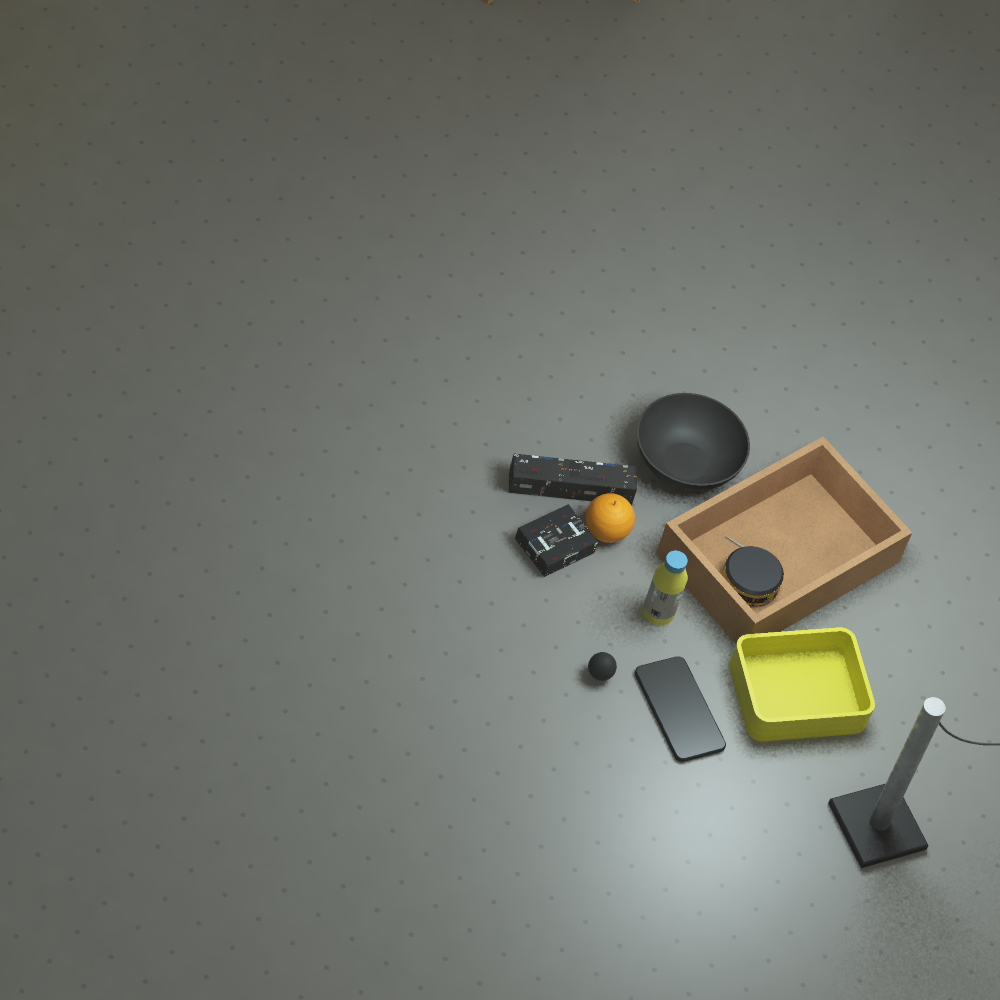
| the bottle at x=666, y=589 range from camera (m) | 5.0 |
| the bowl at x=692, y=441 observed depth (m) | 5.3 |
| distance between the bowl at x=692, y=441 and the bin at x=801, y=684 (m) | 0.4 |
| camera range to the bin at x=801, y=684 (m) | 5.1 |
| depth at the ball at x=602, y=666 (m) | 5.0 |
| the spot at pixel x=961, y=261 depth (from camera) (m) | 5.6 |
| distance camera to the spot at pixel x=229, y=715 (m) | 4.9 |
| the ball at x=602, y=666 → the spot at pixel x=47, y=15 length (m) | 1.4 |
